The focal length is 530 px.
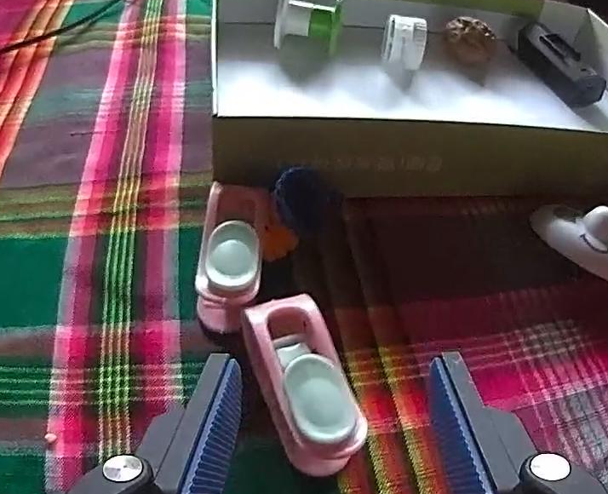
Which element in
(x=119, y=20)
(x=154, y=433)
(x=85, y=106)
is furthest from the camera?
(x=119, y=20)

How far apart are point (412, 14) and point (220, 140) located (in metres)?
0.181

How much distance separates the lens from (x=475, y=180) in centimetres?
19.0

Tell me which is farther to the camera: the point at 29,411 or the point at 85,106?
the point at 85,106

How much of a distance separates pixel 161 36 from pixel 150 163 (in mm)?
106

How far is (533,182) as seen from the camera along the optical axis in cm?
19.5

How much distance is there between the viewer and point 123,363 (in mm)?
142

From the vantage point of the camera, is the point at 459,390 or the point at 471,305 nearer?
the point at 459,390

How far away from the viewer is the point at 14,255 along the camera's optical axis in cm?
16.1

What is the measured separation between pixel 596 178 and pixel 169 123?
0.183 meters

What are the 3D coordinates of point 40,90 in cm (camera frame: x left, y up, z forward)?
(12.8, 7.4, 22.3)

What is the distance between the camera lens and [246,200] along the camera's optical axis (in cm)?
15.9

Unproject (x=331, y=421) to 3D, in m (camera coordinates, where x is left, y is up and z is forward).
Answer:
(-0.006, -0.039, 0.114)

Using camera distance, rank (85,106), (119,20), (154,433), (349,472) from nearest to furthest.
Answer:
(154,433) → (349,472) → (85,106) → (119,20)

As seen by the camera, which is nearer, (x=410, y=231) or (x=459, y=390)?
(x=459, y=390)

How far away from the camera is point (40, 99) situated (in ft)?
0.719

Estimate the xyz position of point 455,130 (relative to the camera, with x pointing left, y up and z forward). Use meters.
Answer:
(-0.051, 0.039, 0.169)

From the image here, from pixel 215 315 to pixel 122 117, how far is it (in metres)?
0.114

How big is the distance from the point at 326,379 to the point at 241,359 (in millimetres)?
35

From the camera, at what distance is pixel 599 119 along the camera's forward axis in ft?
0.831

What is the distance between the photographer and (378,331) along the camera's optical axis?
0.514ft

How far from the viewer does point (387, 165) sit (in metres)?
0.178

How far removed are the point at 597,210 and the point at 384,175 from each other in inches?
3.06
